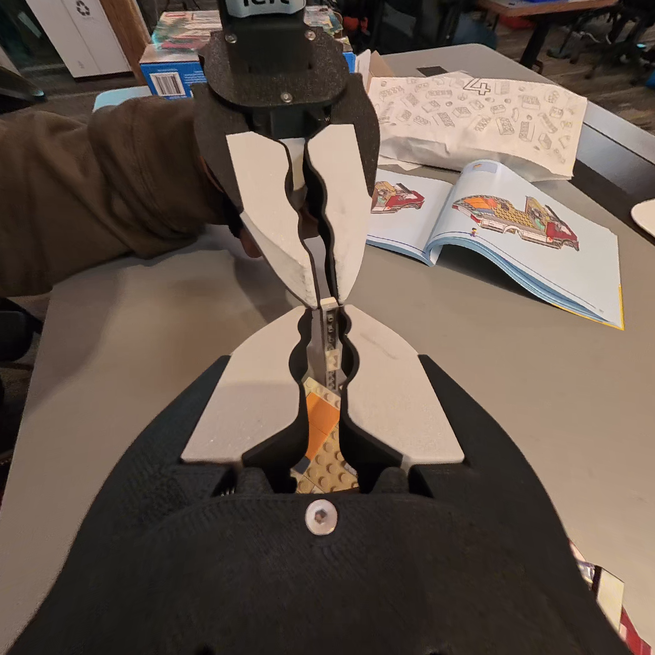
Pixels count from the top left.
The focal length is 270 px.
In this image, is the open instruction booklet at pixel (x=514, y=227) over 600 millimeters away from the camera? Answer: no
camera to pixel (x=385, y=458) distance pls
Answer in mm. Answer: 65
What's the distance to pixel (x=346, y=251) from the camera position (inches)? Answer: 5.1
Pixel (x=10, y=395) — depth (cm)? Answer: 26.4
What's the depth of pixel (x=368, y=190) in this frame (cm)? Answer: 13.7
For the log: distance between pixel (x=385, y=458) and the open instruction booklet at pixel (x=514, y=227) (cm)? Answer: 26.2
